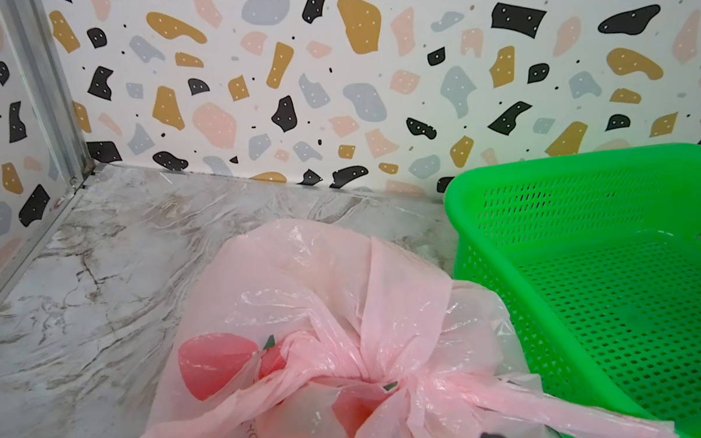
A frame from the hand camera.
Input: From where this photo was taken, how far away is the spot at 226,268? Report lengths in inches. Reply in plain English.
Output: Looking through the camera, the spot at 226,268 is about 9.6 inches away.
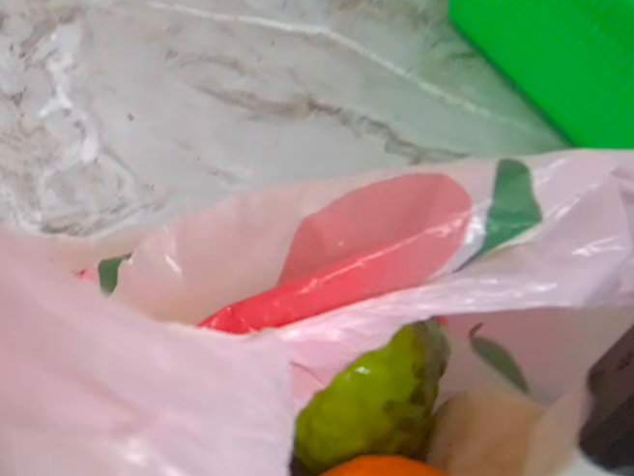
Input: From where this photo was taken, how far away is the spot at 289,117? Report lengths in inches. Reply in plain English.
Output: Looking through the camera, the spot at 289,117 is about 18.6 inches away.
